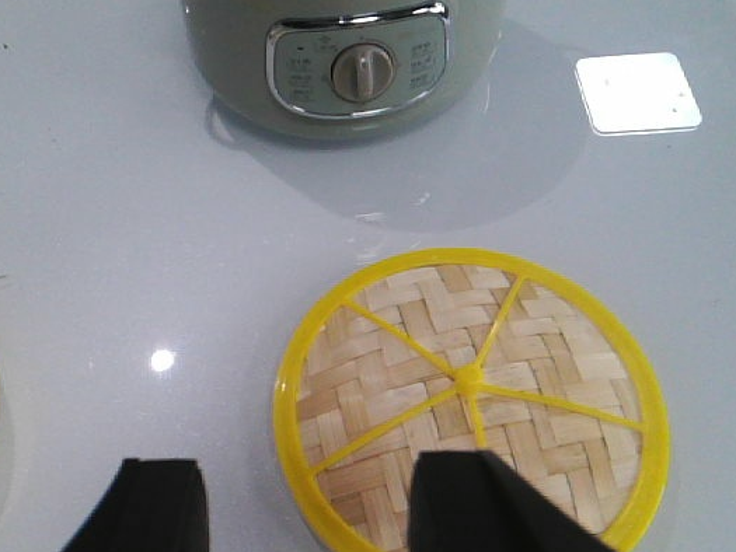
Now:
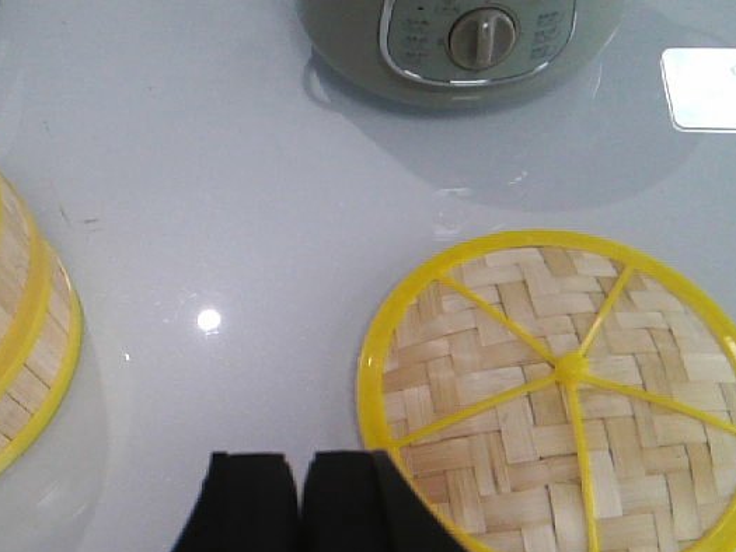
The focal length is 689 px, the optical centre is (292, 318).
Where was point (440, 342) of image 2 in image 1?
[348, 366]
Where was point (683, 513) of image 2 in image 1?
[586, 508]
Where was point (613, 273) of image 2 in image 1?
[506, 285]
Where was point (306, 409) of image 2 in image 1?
[226, 445]
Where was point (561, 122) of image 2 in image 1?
[452, 143]
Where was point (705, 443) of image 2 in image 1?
[601, 439]
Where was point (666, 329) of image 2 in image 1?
[558, 334]
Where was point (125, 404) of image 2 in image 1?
[44, 458]
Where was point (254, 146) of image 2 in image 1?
[161, 189]
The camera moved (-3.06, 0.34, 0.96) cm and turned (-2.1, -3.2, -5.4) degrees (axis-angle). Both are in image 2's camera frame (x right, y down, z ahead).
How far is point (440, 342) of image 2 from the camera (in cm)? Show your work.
Match in image 1: (348, 366)
Lens distortion: small
Corrected for the turn = (348, 366) rotated by (2.1, 3.2, 5.4) degrees = (383, 348)
Parallax in x = 383 - 440 = -57 px
Pixels from centre = 383 - 292 = 91 px
Depth = (focal length · move right - pixels from centre · move ahead) / parallax = (689 · (-3.06) - 91 · 0.96) / (-57) = (-2108.34 - 87.36) / (-57) = -2195.7 / (-57) = 38.5 cm
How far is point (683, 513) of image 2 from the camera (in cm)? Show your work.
Match in image 1: (586, 508)
Lens distortion: small
Corrected for the turn = (586, 508) rotated by (2.1, 3.2, 5.4) degrees = (611, 514)
Parallax in x = 611 - 683 = -72 px
Pixels from centre = 611 - 292 = 319 px
Depth = (focal length · move right - pixels from centre · move ahead) / parallax = (689 · (-3.06) - 319 · 0.96) / (-72) = (-2108.34 - 306.24) / (-72) = -2414.58 / (-72) = 33.5 cm
